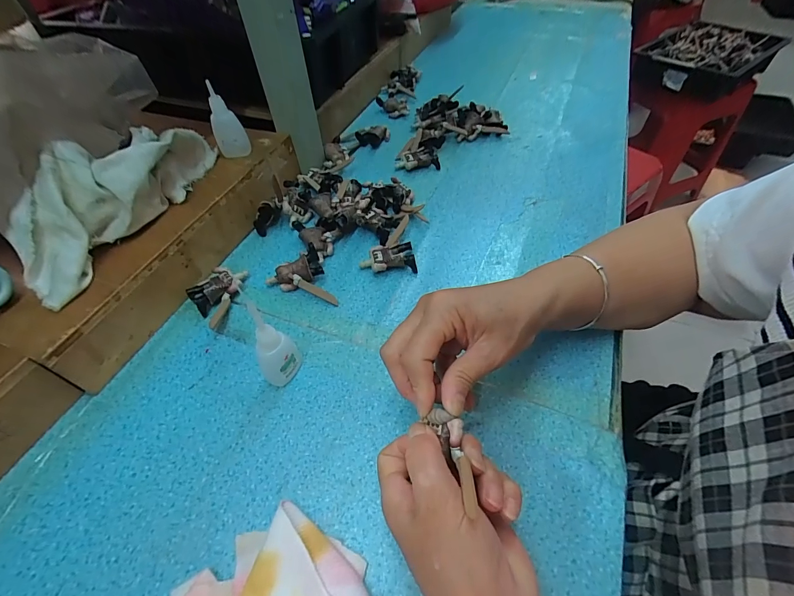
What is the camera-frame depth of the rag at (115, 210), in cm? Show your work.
Edges: (25, 285), (196, 132)
Physical span across the line of sight ≈ 21.8 cm
Apparent span = √((196 - 25)² + (285 - 132)²) = 229 px
Focal length ≈ 370 px
Depth = focal length · physical span / apparent span = 370 · 21.8 / 229 = 35.2 cm
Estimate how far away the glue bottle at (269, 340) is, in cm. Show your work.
Edges: (253, 302), (273, 386)
Physical span across the line of sight ≈ 6.7 cm
Apparent span = √((273 - 253)² + (386 - 302)²) = 86 px
Depth = focal length · physical span / apparent span = 370 · 6.7 / 86 = 28.8 cm
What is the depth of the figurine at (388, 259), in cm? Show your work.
Edges: (359, 265), (417, 266)
Physical span across the line of sight ≈ 6.2 cm
Apparent span = √((417 - 359)² + (266 - 265)²) = 58 px
Depth = focal length · physical span / apparent span = 370 · 6.2 / 58 = 39.6 cm
